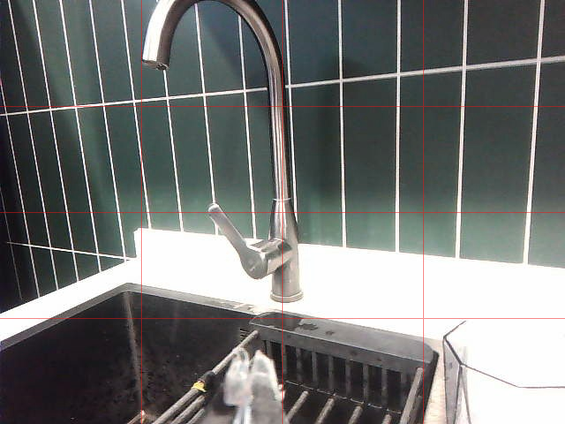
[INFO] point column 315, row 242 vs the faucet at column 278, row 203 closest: the faucet at column 278, row 203
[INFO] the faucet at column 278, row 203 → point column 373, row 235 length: 15cm
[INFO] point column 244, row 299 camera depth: 57cm
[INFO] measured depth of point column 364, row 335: 45cm
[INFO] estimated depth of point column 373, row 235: 58cm
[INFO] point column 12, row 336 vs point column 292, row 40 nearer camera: point column 12, row 336
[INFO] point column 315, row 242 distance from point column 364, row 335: 20cm
